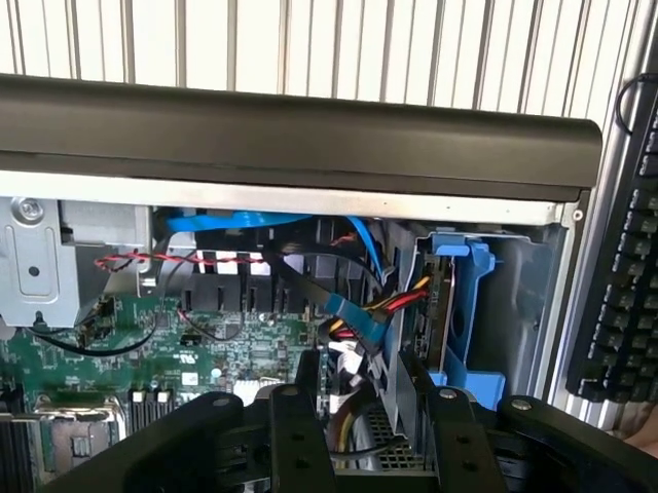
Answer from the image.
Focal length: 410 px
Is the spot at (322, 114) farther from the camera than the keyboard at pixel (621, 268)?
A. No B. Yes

A. No

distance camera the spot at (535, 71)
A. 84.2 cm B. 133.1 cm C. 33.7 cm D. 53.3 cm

C. 33.7 cm

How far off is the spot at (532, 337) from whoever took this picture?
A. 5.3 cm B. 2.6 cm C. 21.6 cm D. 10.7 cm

C. 21.6 cm

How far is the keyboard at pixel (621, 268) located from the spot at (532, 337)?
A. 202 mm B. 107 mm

A. 202 mm

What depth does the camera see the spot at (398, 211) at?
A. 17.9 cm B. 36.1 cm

A. 17.9 cm

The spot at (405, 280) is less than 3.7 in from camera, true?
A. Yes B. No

B. No

